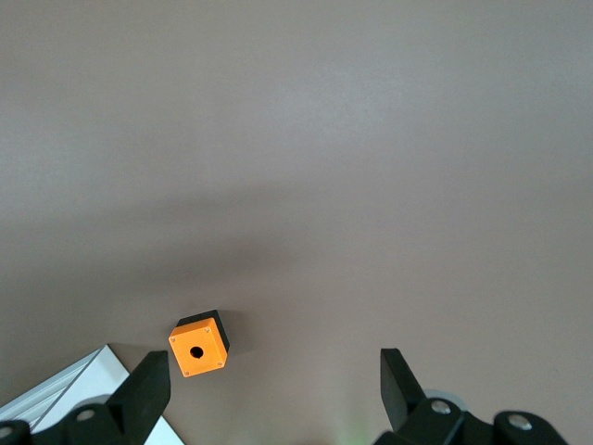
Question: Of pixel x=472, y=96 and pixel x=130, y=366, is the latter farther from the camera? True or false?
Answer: true

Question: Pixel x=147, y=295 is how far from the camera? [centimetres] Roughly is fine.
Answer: approx. 63cm

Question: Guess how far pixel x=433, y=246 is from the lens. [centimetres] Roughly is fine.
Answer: approx. 62cm

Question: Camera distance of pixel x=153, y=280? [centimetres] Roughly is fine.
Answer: approx. 62cm

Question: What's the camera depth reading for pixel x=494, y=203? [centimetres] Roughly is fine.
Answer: approx. 61cm

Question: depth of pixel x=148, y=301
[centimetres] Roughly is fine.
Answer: approx. 63cm

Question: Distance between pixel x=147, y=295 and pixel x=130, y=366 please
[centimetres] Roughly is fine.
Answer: approx. 15cm

